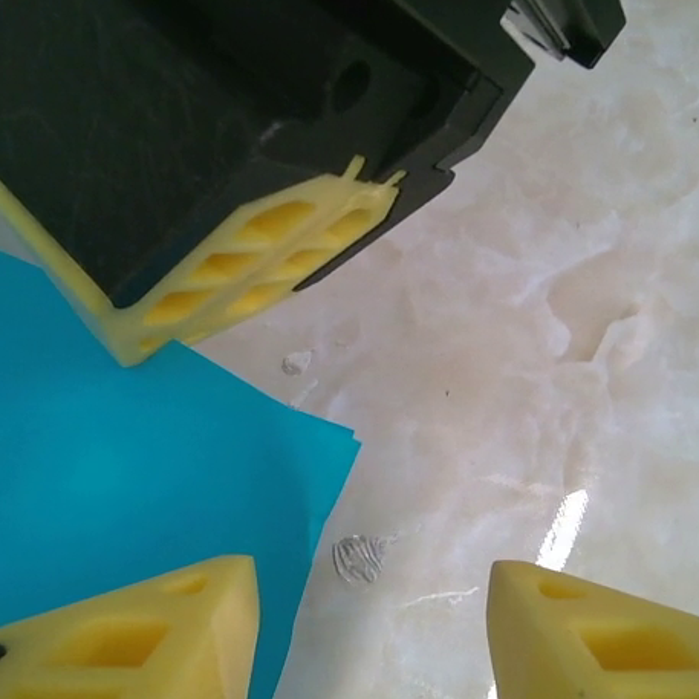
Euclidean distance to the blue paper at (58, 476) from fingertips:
10.0 centimeters
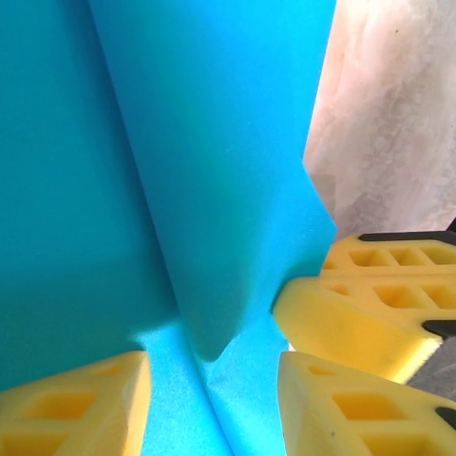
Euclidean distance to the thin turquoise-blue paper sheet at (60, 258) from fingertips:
4.8 centimeters
